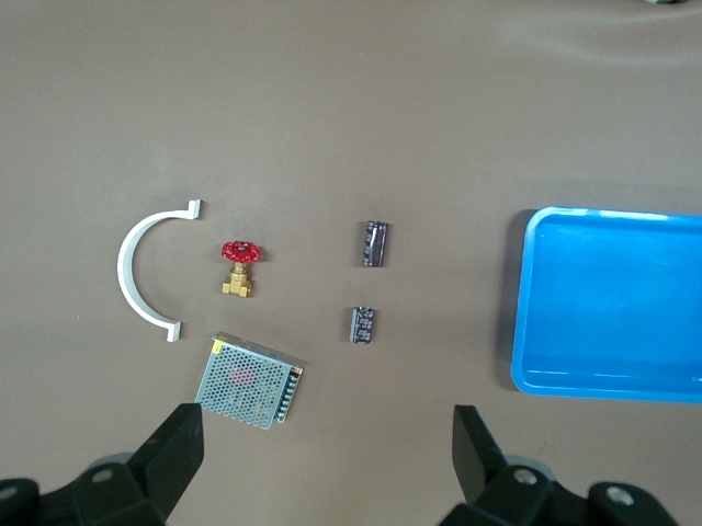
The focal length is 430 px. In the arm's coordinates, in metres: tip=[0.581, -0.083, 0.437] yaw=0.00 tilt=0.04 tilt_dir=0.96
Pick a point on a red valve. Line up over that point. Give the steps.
Red valve: pixel (237, 251)
Spot straight below the gripper: (341, 294)
Gap right in the image ≈ -0.137 m
Gap up in the image ≈ 0.065 m
Image right, in the arm's axes = (cos(yaw), sin(yaw)) = (cos(0.00), sin(0.00)) = (1.000, 0.000)
Image up, in the arm's axes = (-sin(yaw), cos(yaw)) = (0.000, 1.000)
Move = gap right * image right + gap up * image up = -0.137 * (1.000, 0.000) + 0.065 * (0.000, 1.000) = (-0.137, 0.065) m
New position = tip + move = (0.581, -0.083) + (-0.137, 0.065) = (0.444, -0.018) m
Length of the move = sqrt((-0.137)^2 + 0.065^2) = 0.152 m
Lined up to begin with (within 0.02 m)? 0.152 >= 0.02, so no
